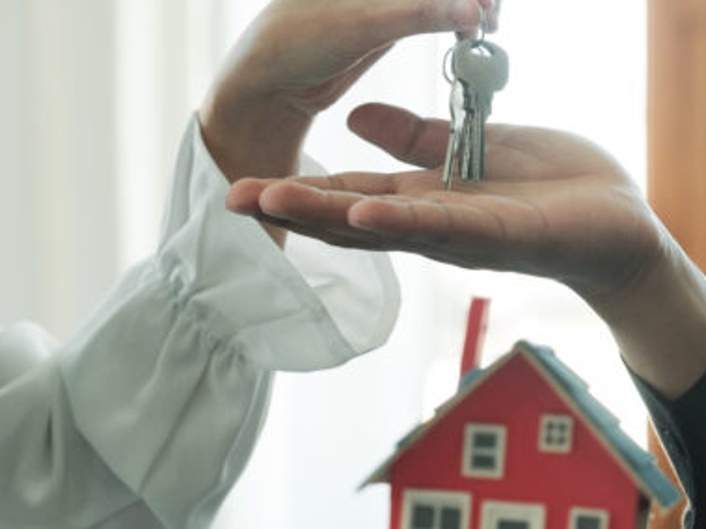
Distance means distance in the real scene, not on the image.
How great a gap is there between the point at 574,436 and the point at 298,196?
0.18 meters

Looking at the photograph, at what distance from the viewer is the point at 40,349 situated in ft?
3.56

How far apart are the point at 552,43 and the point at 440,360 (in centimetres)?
49

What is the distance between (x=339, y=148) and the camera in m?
1.82

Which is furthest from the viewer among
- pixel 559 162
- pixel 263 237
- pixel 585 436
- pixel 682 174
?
pixel 682 174

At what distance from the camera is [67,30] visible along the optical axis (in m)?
1.95

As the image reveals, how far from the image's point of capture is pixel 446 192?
2.20ft

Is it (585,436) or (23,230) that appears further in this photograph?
(23,230)

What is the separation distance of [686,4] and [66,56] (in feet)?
2.94

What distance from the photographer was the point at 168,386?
0.96 meters

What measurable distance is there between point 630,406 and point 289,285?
107cm

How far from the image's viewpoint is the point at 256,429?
39.3 inches

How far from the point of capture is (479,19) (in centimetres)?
74

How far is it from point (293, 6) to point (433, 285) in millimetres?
1005

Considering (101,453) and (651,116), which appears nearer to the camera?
(101,453)

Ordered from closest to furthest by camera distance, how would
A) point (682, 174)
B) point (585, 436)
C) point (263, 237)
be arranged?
point (585, 436) → point (263, 237) → point (682, 174)

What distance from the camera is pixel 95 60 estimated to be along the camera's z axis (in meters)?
1.94

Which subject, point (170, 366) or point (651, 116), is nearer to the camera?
point (170, 366)

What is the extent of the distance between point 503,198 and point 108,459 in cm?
46

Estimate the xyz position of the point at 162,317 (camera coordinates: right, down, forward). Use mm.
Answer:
(-138, 39, 975)

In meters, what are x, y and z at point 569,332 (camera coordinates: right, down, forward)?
(0.31, 0.10, 1.89)

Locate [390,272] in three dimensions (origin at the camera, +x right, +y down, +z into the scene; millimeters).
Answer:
(27, 6, 949)

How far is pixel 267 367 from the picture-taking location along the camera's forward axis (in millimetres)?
949
